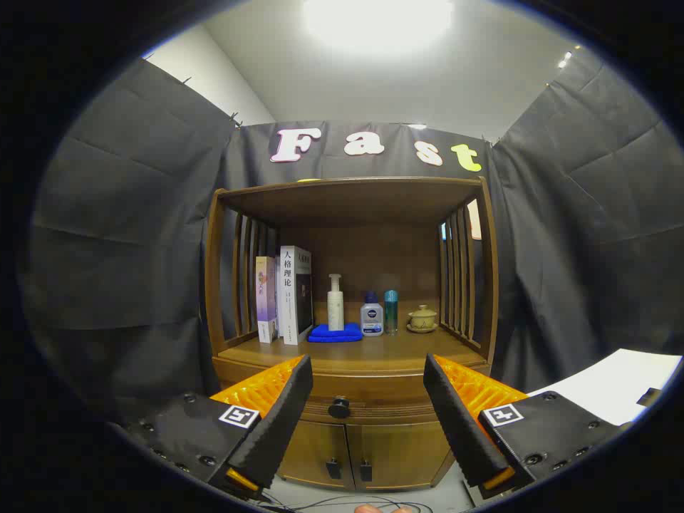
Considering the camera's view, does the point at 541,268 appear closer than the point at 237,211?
No

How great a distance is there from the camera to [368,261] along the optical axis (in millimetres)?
732

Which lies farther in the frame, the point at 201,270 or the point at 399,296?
the point at 201,270

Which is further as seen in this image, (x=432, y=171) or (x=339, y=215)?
(x=432, y=171)

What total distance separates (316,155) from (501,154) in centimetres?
130.0

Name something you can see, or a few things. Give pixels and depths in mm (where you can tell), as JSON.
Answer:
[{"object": "folded blue cloth", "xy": [327, 335], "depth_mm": 550}, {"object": "teal bottle", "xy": [391, 311], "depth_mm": 606}, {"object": "white sheet", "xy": [612, 385]}, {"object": "white pump bottle", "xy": [335, 303], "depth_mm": 622}, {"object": "wooden cabinet", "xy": [352, 356], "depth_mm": 440}, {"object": "lidded tea cup", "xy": [422, 318], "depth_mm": 584}]

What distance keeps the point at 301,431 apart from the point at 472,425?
17.00 inches

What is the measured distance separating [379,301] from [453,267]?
0.870 ft

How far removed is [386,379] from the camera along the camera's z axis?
1.111ft

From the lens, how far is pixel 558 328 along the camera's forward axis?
613 mm

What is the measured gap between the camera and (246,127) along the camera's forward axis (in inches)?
48.66

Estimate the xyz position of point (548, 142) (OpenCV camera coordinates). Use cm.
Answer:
(112.0, -78.3, 75.6)

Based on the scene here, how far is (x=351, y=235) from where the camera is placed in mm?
750

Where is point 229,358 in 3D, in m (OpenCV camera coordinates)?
(-0.240, 0.233, 0.395)

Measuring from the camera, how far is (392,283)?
71.2 centimetres

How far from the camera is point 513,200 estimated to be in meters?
1.11

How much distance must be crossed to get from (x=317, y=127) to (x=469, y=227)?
1322 millimetres

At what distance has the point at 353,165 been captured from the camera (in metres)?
1.24
